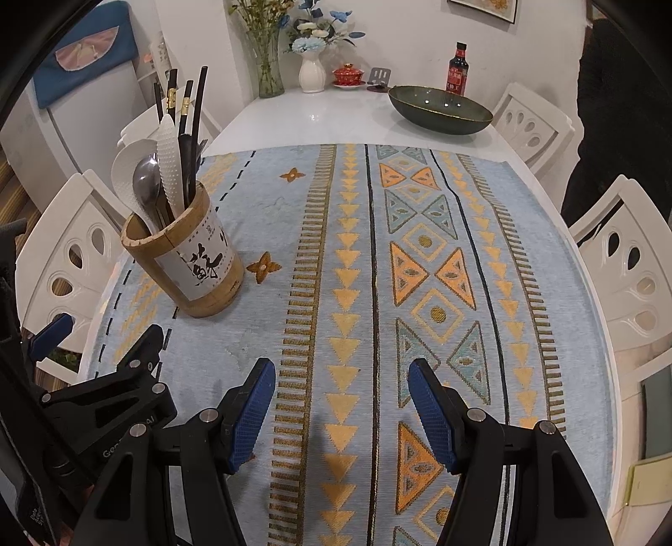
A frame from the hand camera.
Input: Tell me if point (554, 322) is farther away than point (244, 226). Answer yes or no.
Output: no
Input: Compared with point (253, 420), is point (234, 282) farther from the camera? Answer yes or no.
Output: yes
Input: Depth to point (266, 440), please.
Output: 196mm
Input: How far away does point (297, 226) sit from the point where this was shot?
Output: 320mm
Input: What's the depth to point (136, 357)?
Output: 112mm
